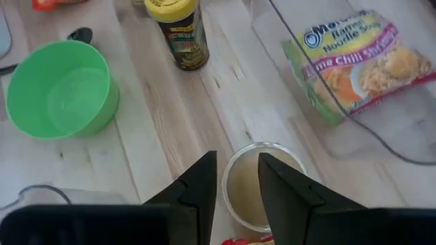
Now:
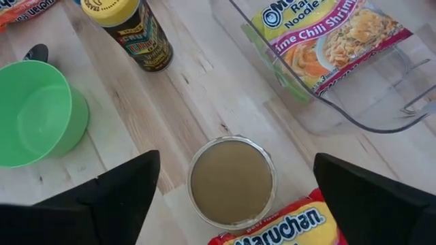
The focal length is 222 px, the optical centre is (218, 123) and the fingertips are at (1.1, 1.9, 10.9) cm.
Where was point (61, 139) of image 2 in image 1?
[92, 121]
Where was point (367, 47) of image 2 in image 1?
[400, 82]
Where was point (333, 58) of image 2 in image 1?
[366, 87]
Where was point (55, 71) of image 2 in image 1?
[97, 54]
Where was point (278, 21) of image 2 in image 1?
[317, 44]
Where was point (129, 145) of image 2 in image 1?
[153, 137]
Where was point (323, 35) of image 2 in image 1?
[359, 63]
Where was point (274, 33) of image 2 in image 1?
[312, 53]
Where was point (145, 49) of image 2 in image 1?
[188, 48]
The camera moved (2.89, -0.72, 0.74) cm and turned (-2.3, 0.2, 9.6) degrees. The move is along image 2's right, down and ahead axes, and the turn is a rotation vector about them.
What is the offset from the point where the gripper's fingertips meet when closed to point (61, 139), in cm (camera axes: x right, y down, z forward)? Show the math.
Match in image 1: (92, 121)
Lens distortion: small
Corrected for the turn = (92, 121) rotated by (2.3, -0.2, -9.6) degrees = (92, 133)
Shift in x = 92 - 61 = 31 px
Pixels from centre = 92 - 218 = -126 px
Depth = (focal length * move right - pixels from centre * move ahead) / shift = (222 * 2.89 - (-126) * 0.74) / 31 = (641.58 - (-93.24)) / 31 = 734.82 / 31 = 23.7 cm
Right of the camera = (x - centre x) * depth / focal length = (61 - 218) * 23.7 / 222 = -16.8 cm
Down from the camera = (y - centre y) * depth / focal length = (139 - 123) * 23.7 / 222 = 1.7 cm
From the fingertips = (right, down, depth) - fingertips = (-16.8, 1.7, 23.7) - (1.1, 1.9, 10.9) = (-17.9, -0.2, 12.8) cm
Between the fingers? no
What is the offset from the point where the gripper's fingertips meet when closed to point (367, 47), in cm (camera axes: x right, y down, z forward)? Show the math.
Match in image 1: (400, 82)
Lens distortion: small
Corrected for the turn = (400, 82) rotated by (2.3, -0.2, -9.6) degrees = (391, 43)
Shift in x = 391 - 367 = 24 px
Pixels from centre = 391 - 218 = 173 px
Depth = (focal length * move right - pixels from centre * move ahead) / shift = (222 * 2.89 - 173 * 0.74) / 24 = (641.58 - 128.02) / 24 = 513.56 / 24 = 21.4 cm
Right of the camera ≈ 14.5 cm
Down from the camera ≈ -7.5 cm
From the fingertips = (right, down, depth) - fingertips = (14.5, -7.5, 21.4) - (1.1, 1.9, 10.9) = (13.4, -9.4, 10.5) cm
Between the fingers? no
